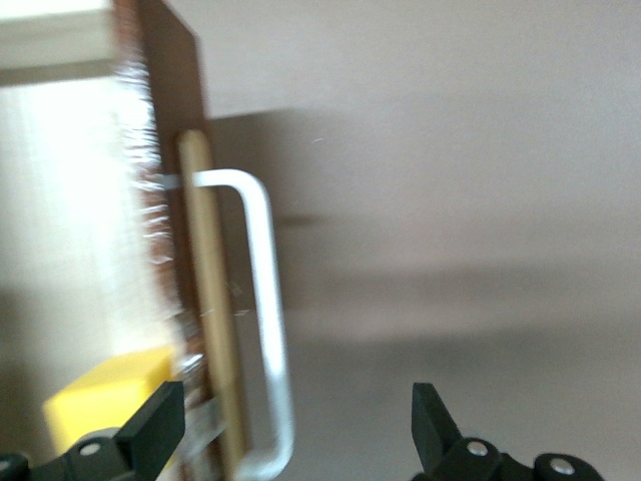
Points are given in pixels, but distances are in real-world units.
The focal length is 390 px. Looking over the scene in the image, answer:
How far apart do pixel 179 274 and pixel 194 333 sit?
3.0 cm

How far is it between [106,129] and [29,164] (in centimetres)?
5.6

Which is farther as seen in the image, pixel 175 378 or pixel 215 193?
pixel 215 193

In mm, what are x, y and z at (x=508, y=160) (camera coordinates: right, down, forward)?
(151, -69, 316)

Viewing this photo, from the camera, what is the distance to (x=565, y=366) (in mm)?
335

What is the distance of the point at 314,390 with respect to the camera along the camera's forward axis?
1.186 feet

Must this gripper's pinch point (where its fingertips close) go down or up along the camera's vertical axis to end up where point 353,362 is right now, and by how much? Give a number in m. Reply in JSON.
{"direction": "down", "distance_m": 0.045}

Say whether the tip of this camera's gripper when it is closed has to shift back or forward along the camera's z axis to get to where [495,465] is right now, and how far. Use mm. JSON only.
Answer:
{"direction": "back", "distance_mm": 68}

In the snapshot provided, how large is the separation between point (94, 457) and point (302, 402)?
0.280 meters

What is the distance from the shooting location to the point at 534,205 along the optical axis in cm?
31.9

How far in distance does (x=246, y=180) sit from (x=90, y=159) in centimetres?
11.4

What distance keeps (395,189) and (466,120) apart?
0.079 metres

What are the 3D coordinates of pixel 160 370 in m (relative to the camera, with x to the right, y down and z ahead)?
(-0.078, 0.060, 0.184)

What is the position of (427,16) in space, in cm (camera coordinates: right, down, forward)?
(8.2, -18.2, 30.6)

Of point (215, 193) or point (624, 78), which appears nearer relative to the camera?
point (215, 193)

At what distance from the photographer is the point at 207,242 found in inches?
7.74

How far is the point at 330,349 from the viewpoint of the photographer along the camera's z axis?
354 millimetres

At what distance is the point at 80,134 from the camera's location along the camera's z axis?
9.24 inches

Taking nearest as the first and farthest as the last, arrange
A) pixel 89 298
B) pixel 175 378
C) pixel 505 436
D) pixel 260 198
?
pixel 175 378 → pixel 260 198 → pixel 89 298 → pixel 505 436

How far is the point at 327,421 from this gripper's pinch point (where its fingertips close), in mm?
226

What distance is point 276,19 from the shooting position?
1.042 feet

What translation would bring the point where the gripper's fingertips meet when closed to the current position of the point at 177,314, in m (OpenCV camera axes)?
(-0.056, -0.031, 0.013)

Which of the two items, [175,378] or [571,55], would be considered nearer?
[175,378]

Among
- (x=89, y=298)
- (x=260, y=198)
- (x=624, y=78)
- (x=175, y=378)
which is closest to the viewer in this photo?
(x=175, y=378)

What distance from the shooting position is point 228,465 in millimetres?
199

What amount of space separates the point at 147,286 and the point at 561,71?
344 mm

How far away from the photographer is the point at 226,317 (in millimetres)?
206
